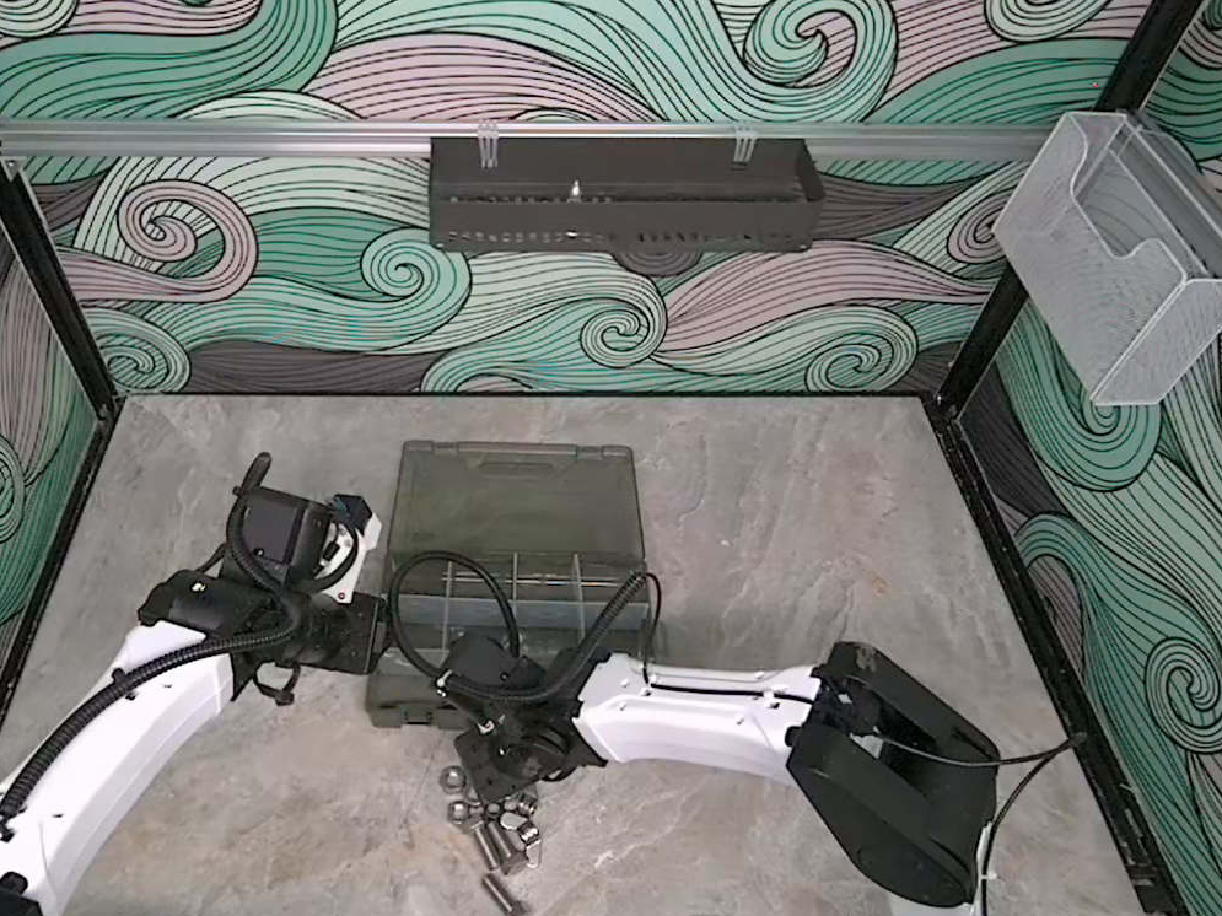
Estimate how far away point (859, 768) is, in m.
0.482
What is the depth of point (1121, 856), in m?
0.854
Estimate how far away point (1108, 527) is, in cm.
98.3
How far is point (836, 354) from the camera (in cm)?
123.6
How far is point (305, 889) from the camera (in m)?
0.832
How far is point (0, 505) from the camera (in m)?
1.032
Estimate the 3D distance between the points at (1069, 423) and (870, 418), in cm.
23.9
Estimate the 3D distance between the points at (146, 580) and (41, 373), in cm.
30.8
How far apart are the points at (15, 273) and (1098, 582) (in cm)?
129.7
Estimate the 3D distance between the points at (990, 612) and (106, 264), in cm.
113.8
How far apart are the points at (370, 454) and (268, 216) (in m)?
0.321
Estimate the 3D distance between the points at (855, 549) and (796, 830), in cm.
36.2
